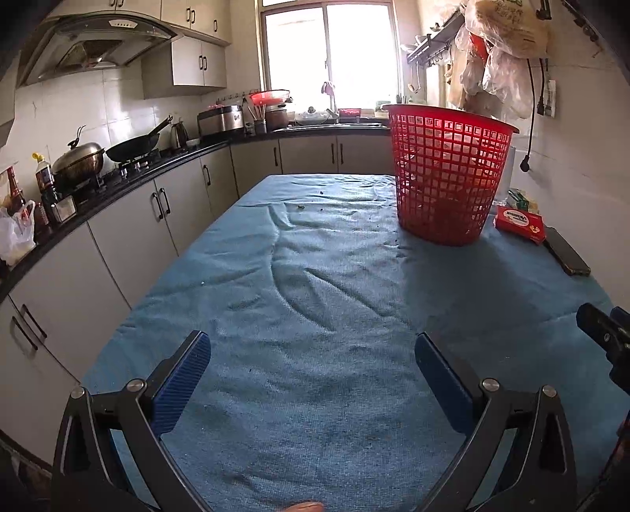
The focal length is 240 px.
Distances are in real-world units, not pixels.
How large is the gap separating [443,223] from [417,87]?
172.3 centimetres

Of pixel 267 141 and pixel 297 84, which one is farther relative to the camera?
pixel 297 84

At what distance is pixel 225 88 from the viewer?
1608 millimetres

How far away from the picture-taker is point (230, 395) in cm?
14.9

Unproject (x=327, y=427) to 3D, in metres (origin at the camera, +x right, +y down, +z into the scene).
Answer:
(0.009, 0.106, 0.130)

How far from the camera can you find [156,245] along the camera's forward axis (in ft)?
2.938

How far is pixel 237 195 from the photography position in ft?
5.371

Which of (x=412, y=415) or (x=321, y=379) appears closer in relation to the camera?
(x=412, y=415)

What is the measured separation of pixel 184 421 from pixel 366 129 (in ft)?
4.948

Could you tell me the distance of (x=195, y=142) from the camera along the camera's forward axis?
1.408 metres

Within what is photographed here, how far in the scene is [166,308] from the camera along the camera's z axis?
0.224m

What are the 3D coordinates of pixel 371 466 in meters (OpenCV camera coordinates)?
(0.034, 0.122, 0.103)

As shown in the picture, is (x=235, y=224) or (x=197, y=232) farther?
(x=197, y=232)

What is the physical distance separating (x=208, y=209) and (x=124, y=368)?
1290 mm

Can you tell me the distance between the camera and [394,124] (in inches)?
10.62

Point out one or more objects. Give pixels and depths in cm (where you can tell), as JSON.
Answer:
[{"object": "red mesh waste basket", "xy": [447, 177]}, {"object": "blue cloth", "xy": [315, 315], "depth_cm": 21.6}, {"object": "kitchen counter", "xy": [119, 188], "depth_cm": 66.7}]

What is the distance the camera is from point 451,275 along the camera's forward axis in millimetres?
251

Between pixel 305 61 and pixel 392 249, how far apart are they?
204.5 cm
